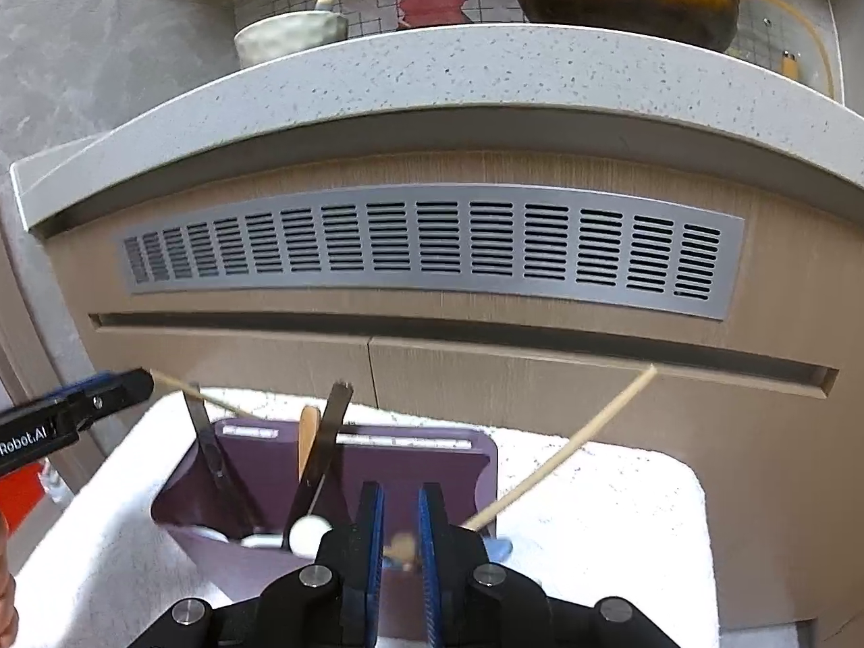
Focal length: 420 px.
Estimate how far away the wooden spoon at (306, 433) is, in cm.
24.3
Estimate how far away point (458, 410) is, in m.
0.371
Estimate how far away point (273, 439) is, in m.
0.247
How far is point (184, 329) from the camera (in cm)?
43.7
